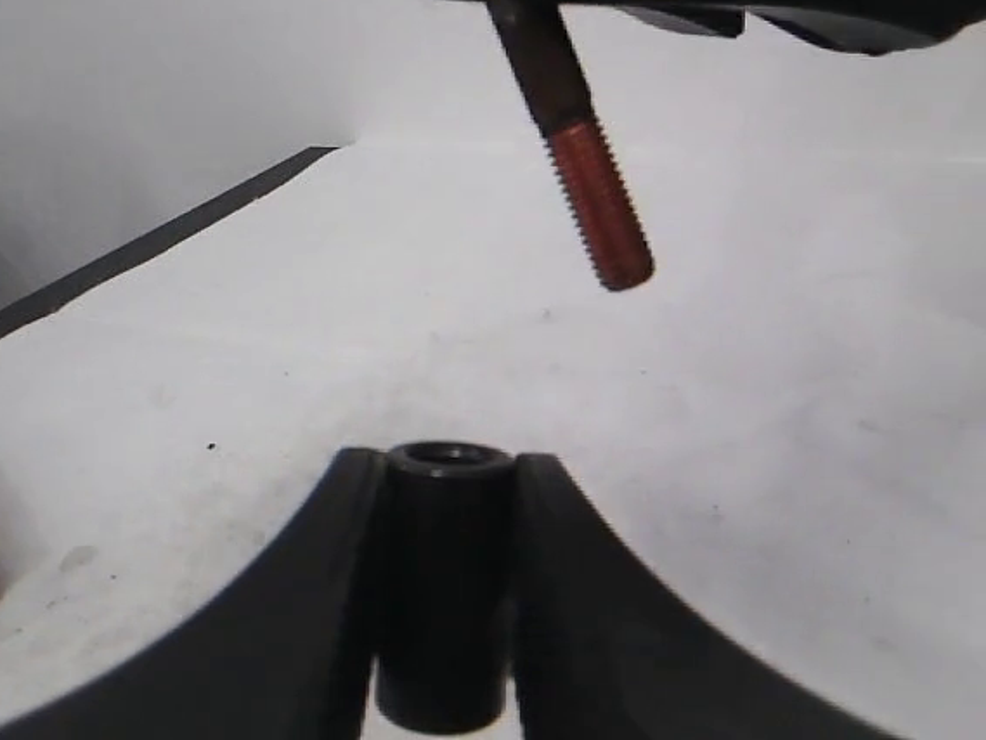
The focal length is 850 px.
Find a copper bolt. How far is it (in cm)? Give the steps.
Pixel: (588, 168)
Opposite edges: (570, 125), (633, 286)
Size in the image = √((633 - 570)² + (286 - 125)²) = 173 px
True size ≈ 2.7 cm
Depth = focal length · true size / size in the image = 850 · 2.7 / 173 = 13.3 cm
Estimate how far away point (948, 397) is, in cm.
38.9
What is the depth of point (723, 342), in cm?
45.7
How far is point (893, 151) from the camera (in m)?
0.673
